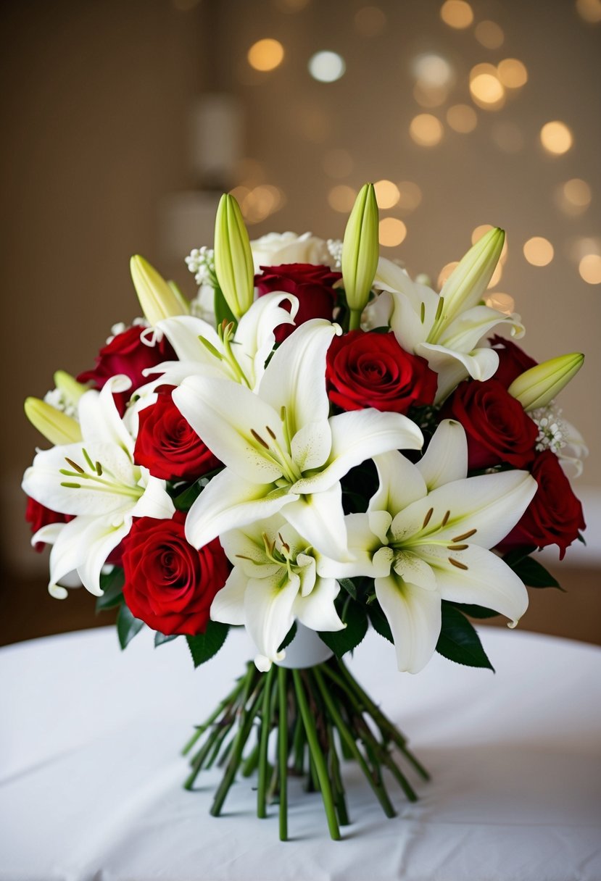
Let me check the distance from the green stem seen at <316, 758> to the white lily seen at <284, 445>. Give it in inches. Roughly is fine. 11
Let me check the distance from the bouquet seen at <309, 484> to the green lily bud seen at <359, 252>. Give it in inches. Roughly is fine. 7
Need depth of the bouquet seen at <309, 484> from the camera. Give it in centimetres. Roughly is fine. 86
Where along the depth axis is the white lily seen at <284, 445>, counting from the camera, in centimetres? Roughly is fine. 88
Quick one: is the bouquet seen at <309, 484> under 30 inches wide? Yes.
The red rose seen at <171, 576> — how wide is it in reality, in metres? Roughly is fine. 0.08
